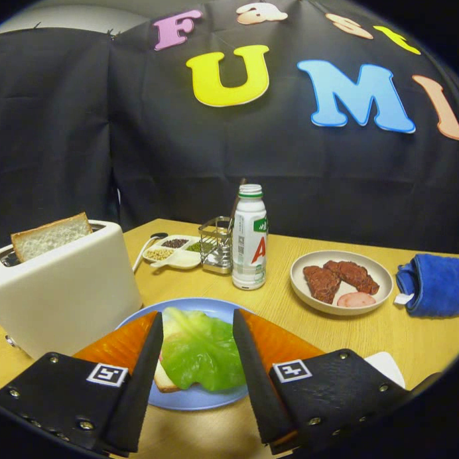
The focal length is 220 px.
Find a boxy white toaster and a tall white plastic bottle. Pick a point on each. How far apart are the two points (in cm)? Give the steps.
Boxy white toaster: pixel (60, 290), depth ≈ 19.6 cm
Tall white plastic bottle: pixel (249, 239), depth ≈ 34.7 cm
Offset across the image ≈ 24.3 cm
Depth offset = 34.7 - 19.6 = 15.1 cm
Distance = sqrt(offset across the image^2 + depth offset^2) = sqrt(24.3^2 + 15.1^2) = 28.6 cm
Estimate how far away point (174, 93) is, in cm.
64.9
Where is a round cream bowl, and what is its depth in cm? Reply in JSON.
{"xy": [341, 280], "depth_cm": 33.1}
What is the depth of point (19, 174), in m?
0.58
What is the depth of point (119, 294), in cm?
28.2
